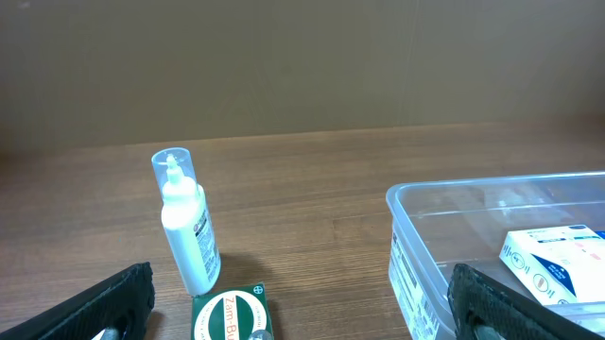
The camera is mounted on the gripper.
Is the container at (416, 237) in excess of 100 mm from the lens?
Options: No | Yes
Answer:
Yes
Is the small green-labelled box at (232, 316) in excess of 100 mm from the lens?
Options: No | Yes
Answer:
Yes
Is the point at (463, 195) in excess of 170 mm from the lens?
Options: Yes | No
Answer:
Yes
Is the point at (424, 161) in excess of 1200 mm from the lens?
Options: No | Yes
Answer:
No
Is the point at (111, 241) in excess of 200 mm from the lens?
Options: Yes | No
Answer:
Yes
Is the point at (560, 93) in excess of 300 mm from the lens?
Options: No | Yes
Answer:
Yes
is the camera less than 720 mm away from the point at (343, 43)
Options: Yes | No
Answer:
Yes
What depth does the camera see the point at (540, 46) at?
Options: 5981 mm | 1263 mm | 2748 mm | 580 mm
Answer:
580 mm
